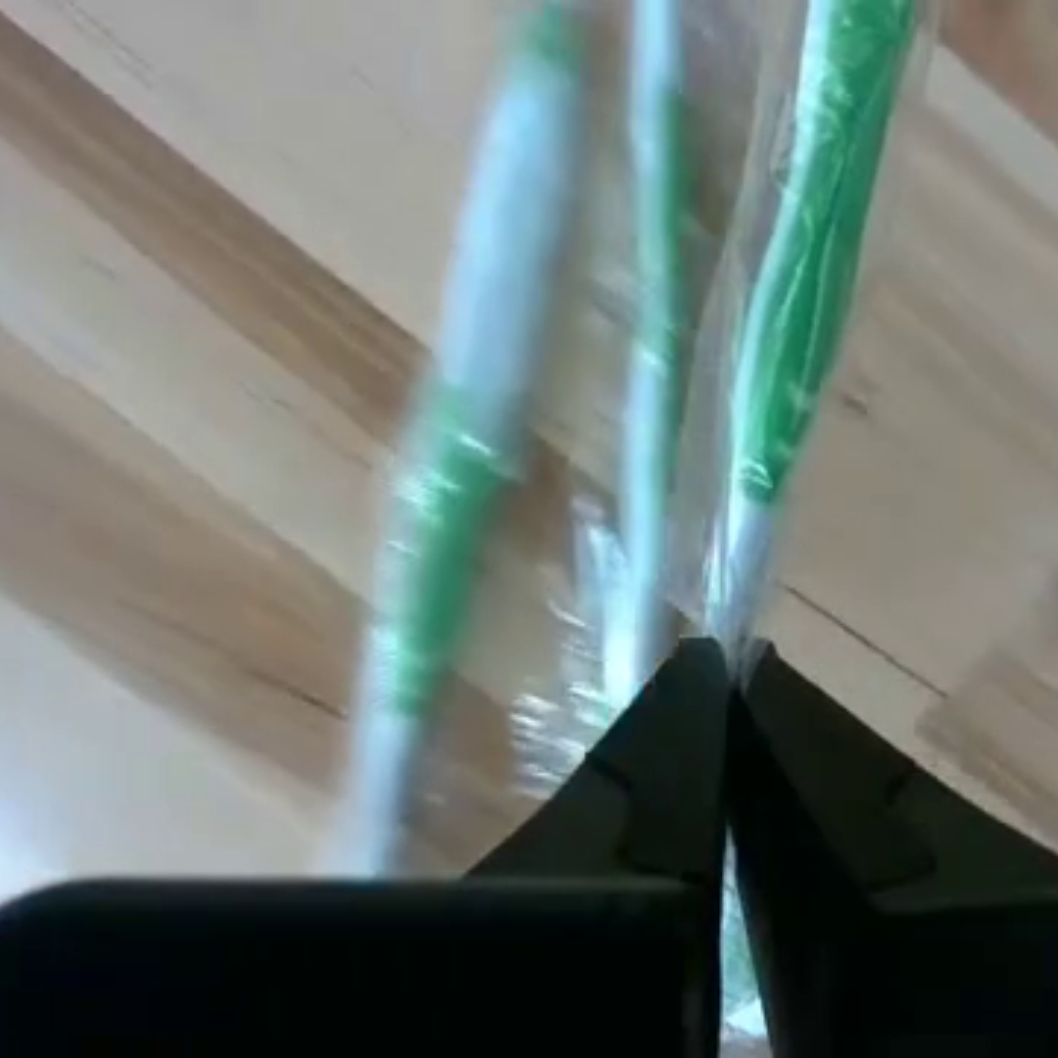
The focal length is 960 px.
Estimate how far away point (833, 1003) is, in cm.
6.4
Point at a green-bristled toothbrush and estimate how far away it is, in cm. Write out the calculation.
Location: (518, 207)
Edge pixels: (413, 425), (518, 451)
Apparent span = sqrt((518 - 413)**2 + (451 - 425)**2) = 108 px
Actual span ~ 1.9 cm
Depth = focal length * actual span / apparent span = 960 * 1.9 / 108 = 16.9 cm
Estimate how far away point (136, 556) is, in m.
0.173
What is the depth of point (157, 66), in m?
0.155
